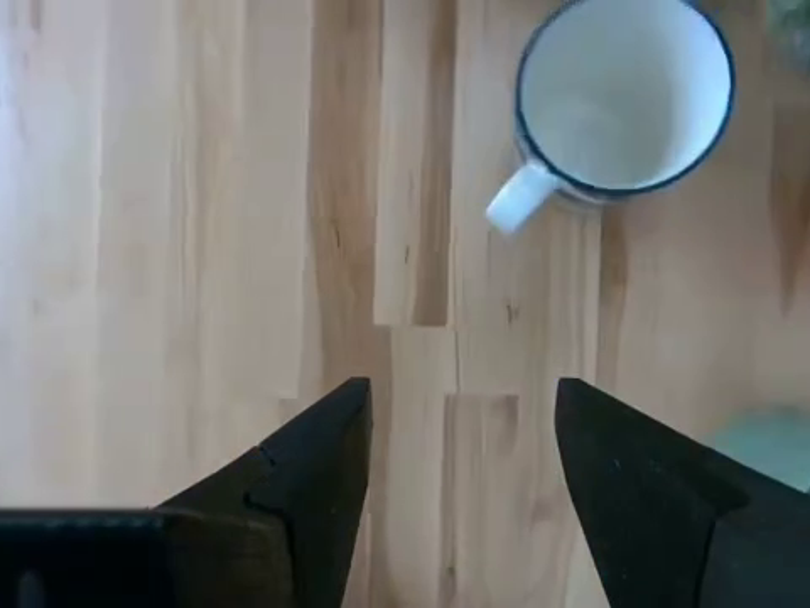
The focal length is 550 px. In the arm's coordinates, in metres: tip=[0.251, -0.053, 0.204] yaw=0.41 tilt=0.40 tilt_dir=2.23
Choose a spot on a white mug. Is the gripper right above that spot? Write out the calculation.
White mug: pixel (620, 93)
Going straight down, the gripper lands at: (479, 355)
Offset right in the picture ~ 0.059 m
Offset up in the picture ~ 0.112 m
Picture right, in the arm's axes = (cos(yaw), sin(yaw)) = (cos(0.41), sin(0.41)) = (0.917, 0.399)
Picture up, in the arm's axes = (-sin(yaw), cos(yaw)) = (-0.399, 0.917)
Move = offset right * picture right + offset up * picture up = 0.059 * (0.917, 0.399) + 0.112 * (-0.399, 0.917) = (0.009, 0.126) m
Target = tip + move = (0.251, -0.053) + (0.009, 0.126) = (0.260, 0.073) m
Length of the move = sqrt(0.009**2 + 0.126**2) = 0.126 m
Lined up (within 0.02 m)? 0.126 >= 0.02, so no
